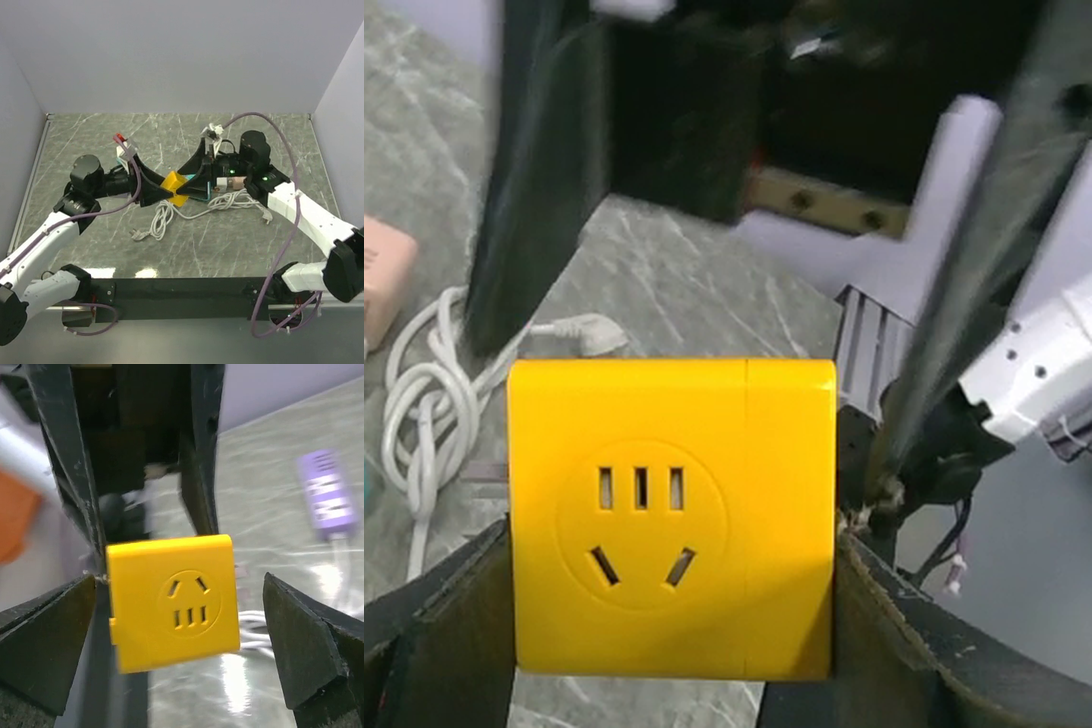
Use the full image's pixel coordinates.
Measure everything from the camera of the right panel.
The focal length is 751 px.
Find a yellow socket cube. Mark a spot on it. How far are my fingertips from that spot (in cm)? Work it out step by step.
Where the fingertips would meet: at (681, 545), depth ~ 14.9 cm
Yellow socket cube: at (672, 518), depth ~ 13.1 cm
Forward = object depth - fingertip depth = 13.1 - 14.9 = -1.8 cm
Right of the fingertips ~ -0.1 cm
Down from the fingertips ~ -0.7 cm
Distance = sqrt(forward**2 + right**2 + down**2) = sqrt((-1.8)**2 + (-0.1)**2 + (-0.7)**2) = 1.9 cm
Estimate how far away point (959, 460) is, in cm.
49.4
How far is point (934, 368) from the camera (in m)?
0.144
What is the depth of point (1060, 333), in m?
0.449
